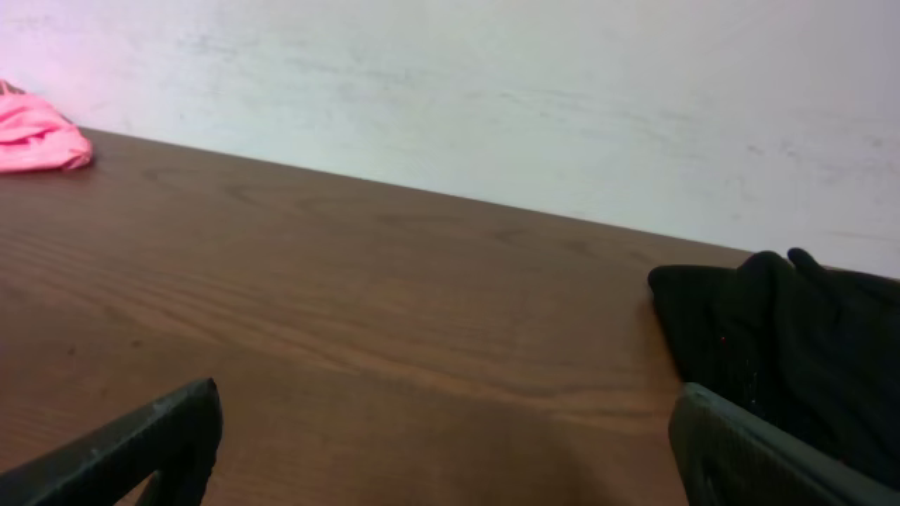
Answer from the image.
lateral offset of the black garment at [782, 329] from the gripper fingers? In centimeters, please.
Maybe 22.2 centimeters right.
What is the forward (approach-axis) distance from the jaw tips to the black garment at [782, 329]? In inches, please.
Approx. 7.1 inches.
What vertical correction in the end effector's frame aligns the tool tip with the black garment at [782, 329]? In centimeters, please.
It's 10.1 centimeters down in the gripper's frame.
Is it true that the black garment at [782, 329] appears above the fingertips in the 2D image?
Yes.
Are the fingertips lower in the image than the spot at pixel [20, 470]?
No.
